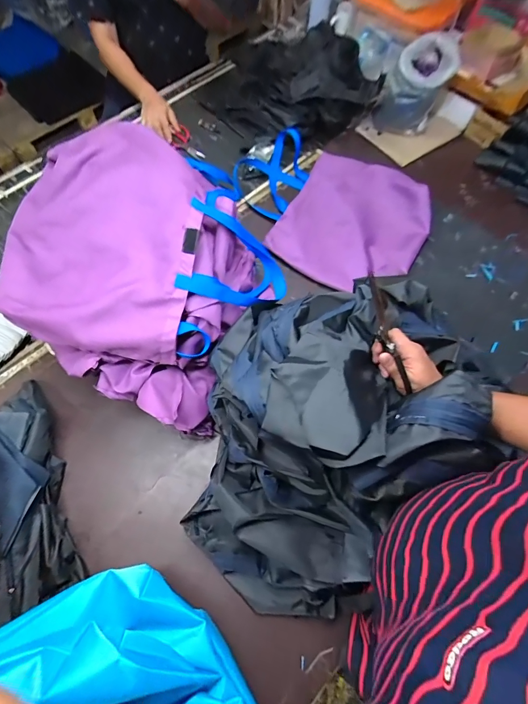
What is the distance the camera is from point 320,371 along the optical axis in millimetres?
474

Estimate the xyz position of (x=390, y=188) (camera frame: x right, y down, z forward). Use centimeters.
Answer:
(35.8, -46.3, 96.7)

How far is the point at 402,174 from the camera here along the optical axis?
991 millimetres

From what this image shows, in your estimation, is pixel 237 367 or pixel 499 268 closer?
pixel 237 367

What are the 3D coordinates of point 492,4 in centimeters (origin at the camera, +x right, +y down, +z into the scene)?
(68.0, -103.5, 101.5)

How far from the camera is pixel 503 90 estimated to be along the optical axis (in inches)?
44.19

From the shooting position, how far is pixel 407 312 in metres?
0.558

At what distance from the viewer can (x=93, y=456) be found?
74.1 centimetres

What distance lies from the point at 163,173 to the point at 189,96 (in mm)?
835

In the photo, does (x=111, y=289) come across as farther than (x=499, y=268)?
No

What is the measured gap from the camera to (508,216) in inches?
40.58

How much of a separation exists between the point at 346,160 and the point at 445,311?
54.3 cm

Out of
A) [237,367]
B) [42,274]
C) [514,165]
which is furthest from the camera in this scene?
[514,165]

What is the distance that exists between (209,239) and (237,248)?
8.2cm

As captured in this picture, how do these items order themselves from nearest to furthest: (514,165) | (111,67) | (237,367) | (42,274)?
(237,367) → (42,274) → (514,165) → (111,67)

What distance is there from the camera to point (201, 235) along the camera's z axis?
2.105 ft

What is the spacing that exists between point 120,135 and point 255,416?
63.1 centimetres

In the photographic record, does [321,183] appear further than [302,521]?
Yes

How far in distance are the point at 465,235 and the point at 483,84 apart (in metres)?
0.540

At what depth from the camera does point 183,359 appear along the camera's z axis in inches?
25.35

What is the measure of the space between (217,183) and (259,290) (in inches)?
18.82

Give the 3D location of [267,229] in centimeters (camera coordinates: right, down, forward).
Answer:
(0.9, -36.3, 100.7)

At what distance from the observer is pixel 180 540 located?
0.685 metres
